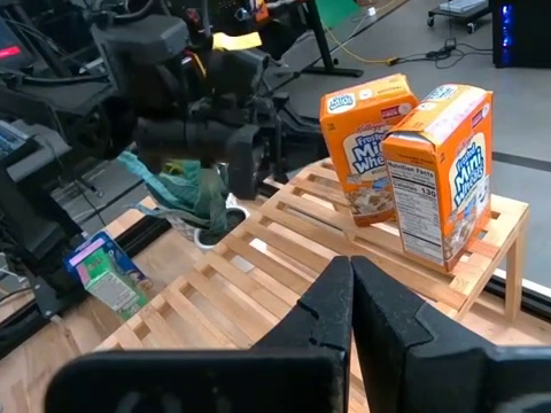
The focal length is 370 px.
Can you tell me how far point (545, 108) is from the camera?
190.5 cm

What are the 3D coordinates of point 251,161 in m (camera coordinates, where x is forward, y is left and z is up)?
(0.294, 0.017, 0.035)

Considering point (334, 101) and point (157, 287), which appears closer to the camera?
point (334, 101)

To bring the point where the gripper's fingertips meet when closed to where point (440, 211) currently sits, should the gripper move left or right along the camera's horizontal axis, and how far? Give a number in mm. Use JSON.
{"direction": "right", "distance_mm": 88}

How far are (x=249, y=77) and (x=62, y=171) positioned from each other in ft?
2.827

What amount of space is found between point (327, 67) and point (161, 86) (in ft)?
11.328

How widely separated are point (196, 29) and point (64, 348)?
57.4cm

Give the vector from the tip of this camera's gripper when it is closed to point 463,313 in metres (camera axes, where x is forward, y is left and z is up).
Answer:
(0.156, -0.117, -0.062)

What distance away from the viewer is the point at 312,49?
13.142ft

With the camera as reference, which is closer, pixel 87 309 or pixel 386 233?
pixel 386 233

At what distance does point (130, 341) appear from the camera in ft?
1.204

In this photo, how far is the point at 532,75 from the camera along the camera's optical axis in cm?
221.6

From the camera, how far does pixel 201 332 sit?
339 millimetres

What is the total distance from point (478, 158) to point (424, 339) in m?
0.229

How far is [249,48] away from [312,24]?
11.157ft

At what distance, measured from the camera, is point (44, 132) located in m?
1.157

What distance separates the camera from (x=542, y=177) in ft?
5.090

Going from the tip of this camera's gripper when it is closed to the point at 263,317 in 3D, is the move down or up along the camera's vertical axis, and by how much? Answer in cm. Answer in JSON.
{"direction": "down", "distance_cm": 7.8}

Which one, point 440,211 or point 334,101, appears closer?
point 440,211

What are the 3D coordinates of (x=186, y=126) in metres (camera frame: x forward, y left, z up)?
(0.360, 0.082, 0.075)

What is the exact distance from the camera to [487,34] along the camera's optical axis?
2.892 meters

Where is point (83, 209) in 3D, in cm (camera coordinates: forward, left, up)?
(301.0, 145.1, -2.2)

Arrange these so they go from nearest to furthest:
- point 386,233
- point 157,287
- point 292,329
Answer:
point 292,329 < point 386,233 < point 157,287

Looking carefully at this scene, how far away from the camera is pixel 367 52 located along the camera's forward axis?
141.37 inches

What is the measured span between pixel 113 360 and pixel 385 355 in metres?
0.050

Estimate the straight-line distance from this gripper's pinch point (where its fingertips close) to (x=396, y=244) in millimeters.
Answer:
235

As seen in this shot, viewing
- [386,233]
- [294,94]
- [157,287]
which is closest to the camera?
[386,233]
